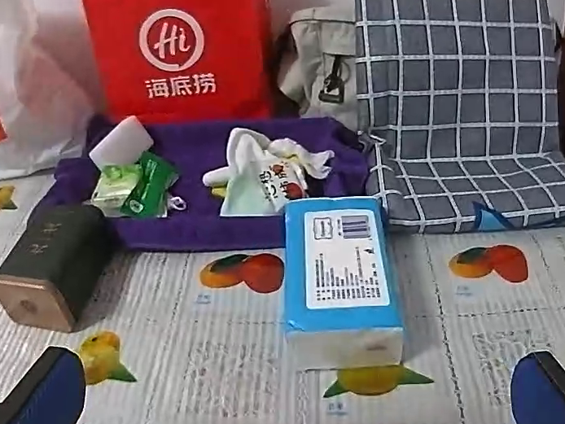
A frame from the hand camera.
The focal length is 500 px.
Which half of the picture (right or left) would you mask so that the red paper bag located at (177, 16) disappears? left
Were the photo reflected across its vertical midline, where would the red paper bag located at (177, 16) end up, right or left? right
